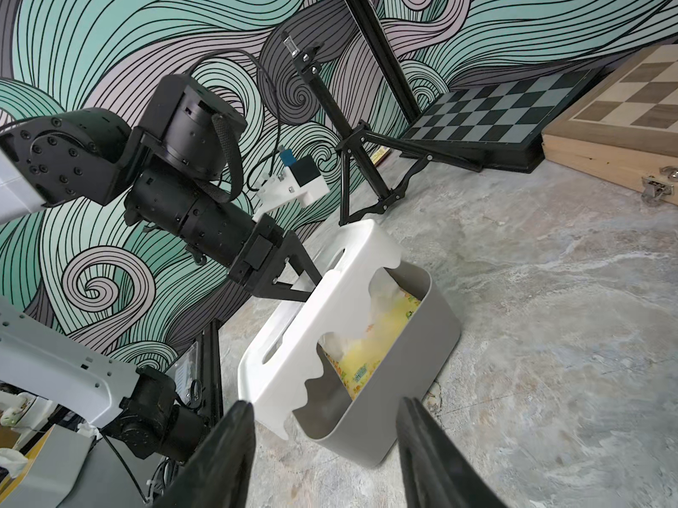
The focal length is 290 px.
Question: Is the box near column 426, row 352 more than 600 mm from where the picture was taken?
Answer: No

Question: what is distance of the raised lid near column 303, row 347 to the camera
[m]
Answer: Somewhere near 0.236 m.

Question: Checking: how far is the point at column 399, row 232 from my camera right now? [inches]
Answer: It's 18.5 in away.

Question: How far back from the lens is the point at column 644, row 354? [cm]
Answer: Maybe 22.6 cm.

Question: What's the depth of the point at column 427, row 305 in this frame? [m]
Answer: About 0.276 m.

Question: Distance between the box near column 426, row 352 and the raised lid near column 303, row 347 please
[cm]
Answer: It's about 12.5 cm.

